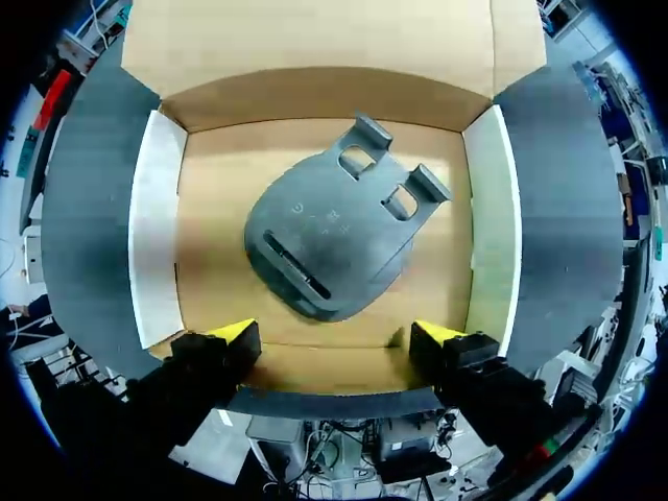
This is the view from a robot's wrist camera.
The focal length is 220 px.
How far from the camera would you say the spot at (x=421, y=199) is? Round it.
9 centimetres
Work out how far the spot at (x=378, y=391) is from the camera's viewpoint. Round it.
8 centimetres
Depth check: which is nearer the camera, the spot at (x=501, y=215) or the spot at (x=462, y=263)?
the spot at (x=501, y=215)
